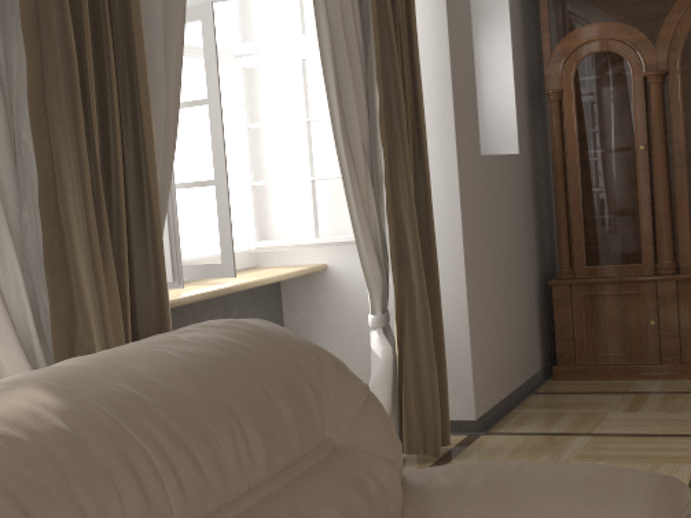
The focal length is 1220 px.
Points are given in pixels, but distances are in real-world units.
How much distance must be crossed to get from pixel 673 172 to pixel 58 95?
4577 millimetres

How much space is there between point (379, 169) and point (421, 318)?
25.2 inches

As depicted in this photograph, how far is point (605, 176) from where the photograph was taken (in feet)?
21.9

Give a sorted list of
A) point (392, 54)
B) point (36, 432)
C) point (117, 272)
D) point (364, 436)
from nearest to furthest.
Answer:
1. point (36, 432)
2. point (364, 436)
3. point (117, 272)
4. point (392, 54)

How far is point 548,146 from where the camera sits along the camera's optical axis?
7.32 meters

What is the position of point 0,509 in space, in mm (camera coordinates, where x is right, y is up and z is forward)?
(-412, -300, 1422)

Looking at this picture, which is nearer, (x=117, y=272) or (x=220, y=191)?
(x=117, y=272)

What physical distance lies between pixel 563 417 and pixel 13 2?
12.4 feet

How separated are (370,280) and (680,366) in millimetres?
2351

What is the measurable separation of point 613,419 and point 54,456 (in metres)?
4.39

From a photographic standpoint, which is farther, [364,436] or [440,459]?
[440,459]

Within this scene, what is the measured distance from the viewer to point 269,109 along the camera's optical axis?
5.76 meters

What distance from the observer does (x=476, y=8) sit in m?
6.61

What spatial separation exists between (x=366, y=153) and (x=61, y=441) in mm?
3379

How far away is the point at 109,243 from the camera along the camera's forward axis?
2.82 meters

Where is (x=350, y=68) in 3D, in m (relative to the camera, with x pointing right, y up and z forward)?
(0.02, 0.73, 4.68)

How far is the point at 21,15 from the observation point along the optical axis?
8.66 ft

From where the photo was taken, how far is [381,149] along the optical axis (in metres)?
5.10

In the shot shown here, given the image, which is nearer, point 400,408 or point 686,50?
point 400,408

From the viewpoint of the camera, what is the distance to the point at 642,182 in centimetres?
661

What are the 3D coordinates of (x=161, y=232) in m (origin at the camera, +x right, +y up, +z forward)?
(-0.47, 0.07, 3.06)

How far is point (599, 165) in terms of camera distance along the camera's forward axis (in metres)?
6.68

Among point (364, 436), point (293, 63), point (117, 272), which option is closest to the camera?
point (364, 436)
